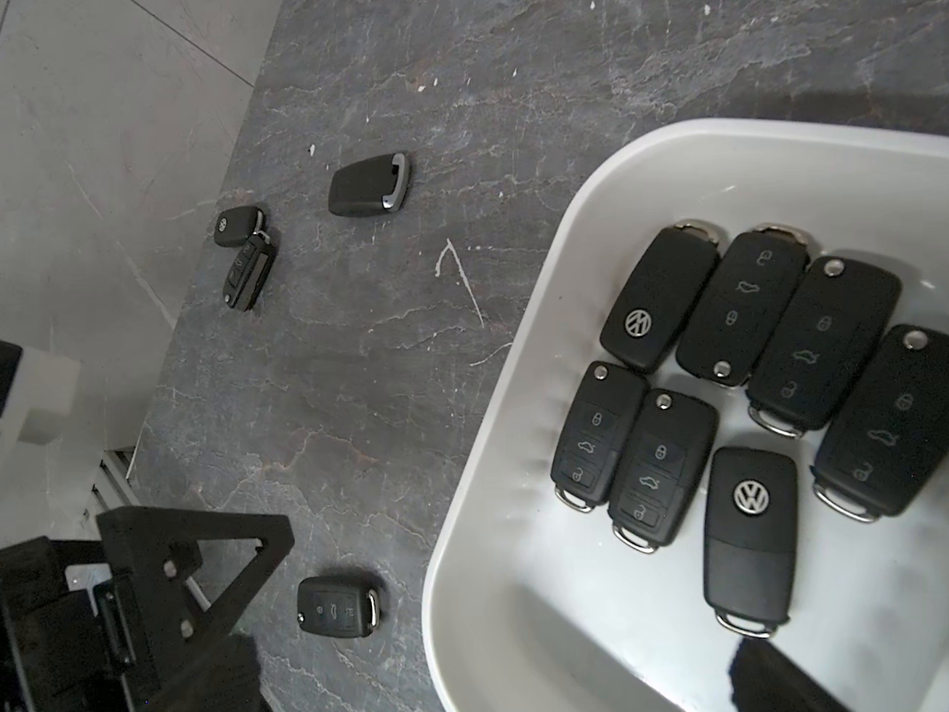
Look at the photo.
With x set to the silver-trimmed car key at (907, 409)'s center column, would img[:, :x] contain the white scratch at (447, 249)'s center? yes
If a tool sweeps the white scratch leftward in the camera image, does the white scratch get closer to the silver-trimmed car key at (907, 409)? no
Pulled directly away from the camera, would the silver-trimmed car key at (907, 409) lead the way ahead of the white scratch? no
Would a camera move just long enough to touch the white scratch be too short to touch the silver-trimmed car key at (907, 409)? no
